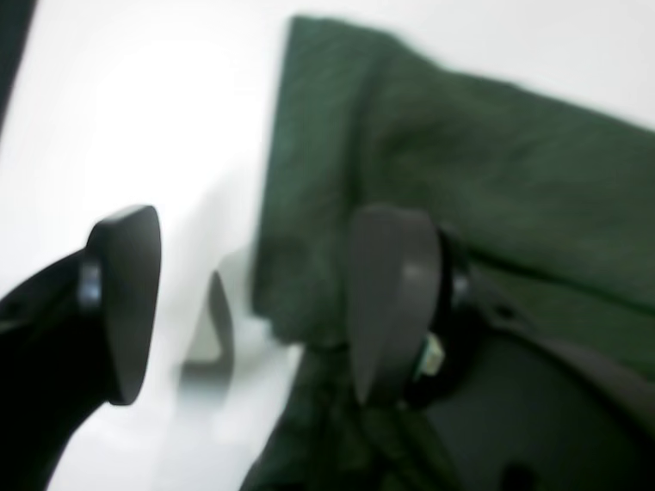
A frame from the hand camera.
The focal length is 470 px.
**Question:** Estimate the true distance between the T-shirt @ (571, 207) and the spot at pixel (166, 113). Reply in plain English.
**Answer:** Straight-line distance, the T-shirt @ (571, 207) to the spot at pixel (166, 113): 14.3 centimetres.

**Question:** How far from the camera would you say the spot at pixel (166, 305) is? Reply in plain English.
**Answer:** The spot at pixel (166, 305) has a depth from the camera of 15.7 centimetres.

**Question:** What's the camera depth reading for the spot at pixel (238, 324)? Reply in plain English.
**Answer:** The distance from the camera to the spot at pixel (238, 324) is 16.1 centimetres.

